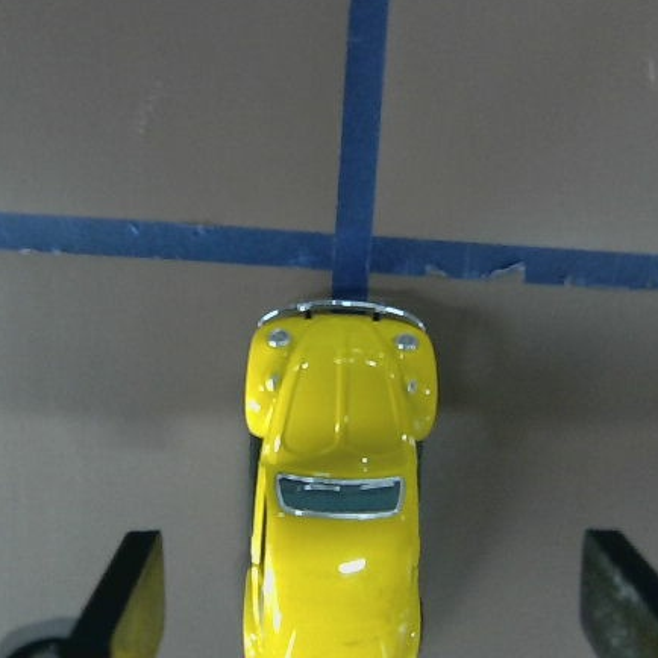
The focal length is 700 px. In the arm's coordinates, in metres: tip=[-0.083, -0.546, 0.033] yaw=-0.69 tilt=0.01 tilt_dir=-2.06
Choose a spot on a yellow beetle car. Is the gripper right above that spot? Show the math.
Yellow beetle car: at (341, 535)
Going straight down, the gripper lands at: (368, 548)
Gap right in the image ~ -0.006 m
Gap up in the image ~ 0.003 m
Image right, in the arm's axes = (cos(yaw), sin(yaw)) = (cos(-0.69), sin(-0.69)) = (0.771, -0.637)
Image up, in the arm's axes = (-sin(yaw), cos(yaw)) = (0.637, 0.771)
Move = gap right * image right + gap up * image up = -0.006 * (0.771, -0.637) + 0.003 * (0.637, 0.771) = (-0.003, 0.006) m
Goal = tip + move = (-0.083, -0.546) + (-0.003, 0.006) = (-0.086, -0.540) m
Distance to move = sqrt((-0.003)**2 + 0.006**2) = 0.007 m
Lined up (within 0.02 m)? 0.007 < 0.02, so yes
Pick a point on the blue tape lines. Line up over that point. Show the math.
Blue tape lines: at (364, 97)
Going straight down, the gripper lands at: (368, 548)
Gap right in the image ~ 0.003 m
Gap up in the image ~ 0.105 m
Image right, in the arm's axes = (cos(yaw), sin(yaw)) = (cos(-0.69), sin(-0.69)) = (0.771, -0.637)
Image up, in the arm's axes = (-sin(yaw), cos(yaw)) = (0.637, 0.771)
Move = gap right * image right + gap up * image up = 0.003 * (0.771, -0.637) + 0.105 * (0.637, 0.771) = (0.069, 0.079) m
Goal = tip + move = (-0.083, -0.546) + (0.069, 0.079) = (-0.014, -0.467) m
Distance to move = sqrt(0.069**2 + 0.079**2) = 0.105 m
Lined up before moving (within 0.02 m)? 0.105 >= 0.02, so no
